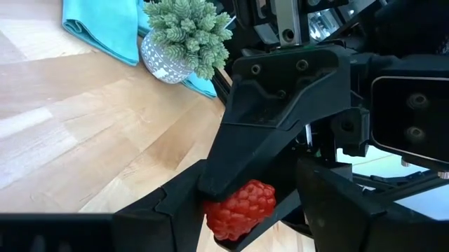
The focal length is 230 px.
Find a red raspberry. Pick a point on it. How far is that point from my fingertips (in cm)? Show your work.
Where the fingertips would meet: pixel (247, 167), depth ≈ 11.0 cm
Red raspberry: pixel (234, 214), depth ≈ 8.2 cm
Ahead = object depth - fingertip depth = 8.2 - 11.0 = -2.8 cm
Right of the fingertips ≈ -0.7 cm
Down from the fingertips ≈ 1.2 cm
Straight-line distance = √(ahead² + right² + down²) = √((-2.8)² + (-0.7)² + 1.2²) = 3.1 cm
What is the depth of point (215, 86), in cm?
55.8
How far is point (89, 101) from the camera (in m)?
0.25
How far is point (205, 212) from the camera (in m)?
0.09
